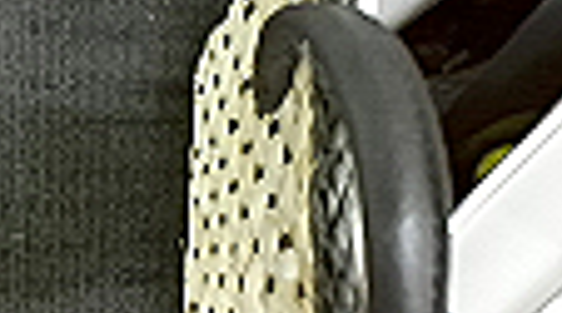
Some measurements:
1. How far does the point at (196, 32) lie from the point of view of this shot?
I'd say 31.4 cm.
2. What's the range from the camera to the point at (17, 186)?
It's about 24.5 cm away.
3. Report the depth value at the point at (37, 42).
Its depth is about 26.7 cm.
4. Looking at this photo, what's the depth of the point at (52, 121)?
26.0 cm.
